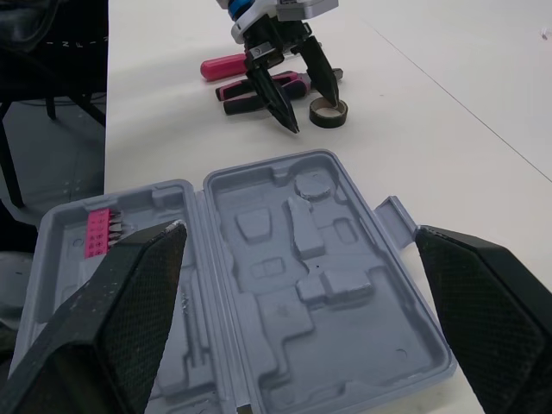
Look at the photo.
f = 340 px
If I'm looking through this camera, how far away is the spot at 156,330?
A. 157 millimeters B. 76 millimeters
B
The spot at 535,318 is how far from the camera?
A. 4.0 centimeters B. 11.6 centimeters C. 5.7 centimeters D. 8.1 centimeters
C
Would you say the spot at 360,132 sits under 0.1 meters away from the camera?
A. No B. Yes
A
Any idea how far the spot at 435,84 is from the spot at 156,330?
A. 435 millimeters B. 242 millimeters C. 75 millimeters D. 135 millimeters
A
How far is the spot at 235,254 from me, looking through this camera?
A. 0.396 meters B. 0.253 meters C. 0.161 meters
B
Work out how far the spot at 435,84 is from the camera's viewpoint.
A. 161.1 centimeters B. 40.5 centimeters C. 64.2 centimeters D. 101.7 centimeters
B
